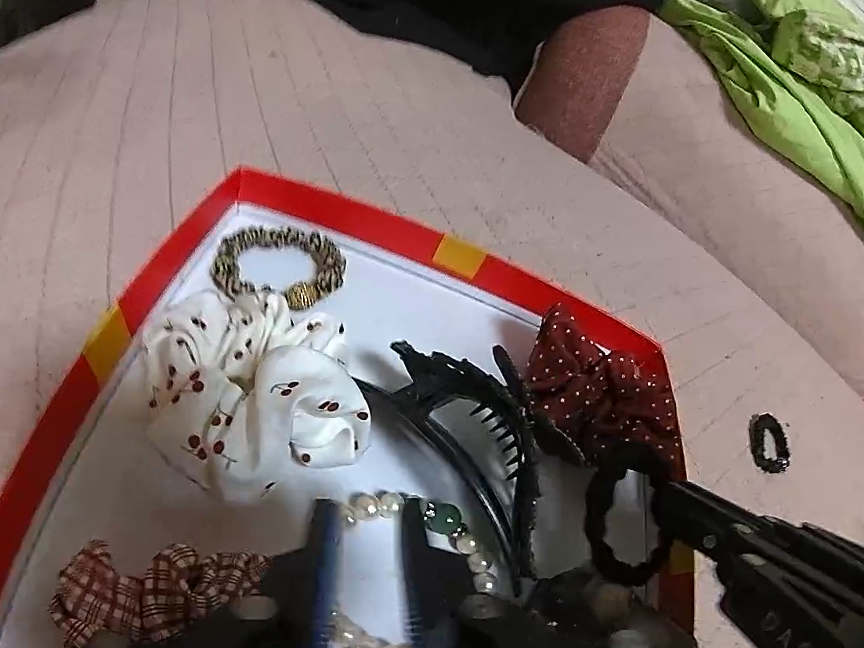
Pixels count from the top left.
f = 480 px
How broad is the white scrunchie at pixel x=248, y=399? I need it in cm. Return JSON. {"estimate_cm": 6.5}
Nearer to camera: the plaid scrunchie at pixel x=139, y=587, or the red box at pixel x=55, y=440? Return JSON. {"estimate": "plaid scrunchie"}
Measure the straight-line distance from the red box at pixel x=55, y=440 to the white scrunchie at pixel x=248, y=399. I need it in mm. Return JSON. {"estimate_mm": 74}
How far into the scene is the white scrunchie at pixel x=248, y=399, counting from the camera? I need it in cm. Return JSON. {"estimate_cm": 13.9}
